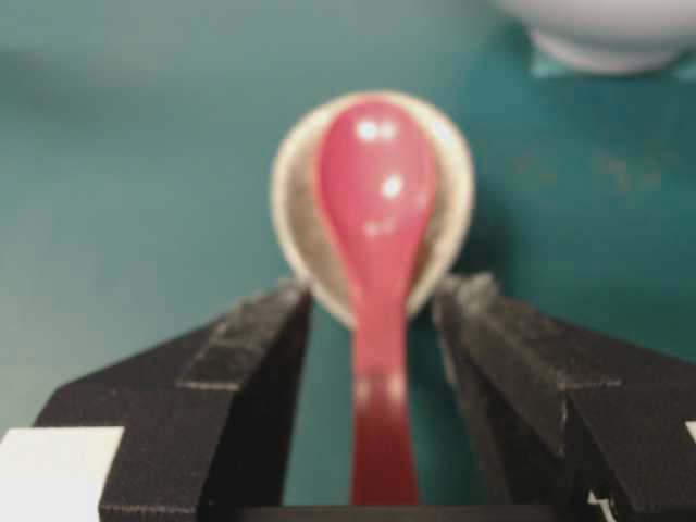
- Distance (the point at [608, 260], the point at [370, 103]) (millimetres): 93
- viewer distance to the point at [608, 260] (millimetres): 226
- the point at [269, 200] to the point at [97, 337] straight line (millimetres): 76
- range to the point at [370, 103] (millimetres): 229
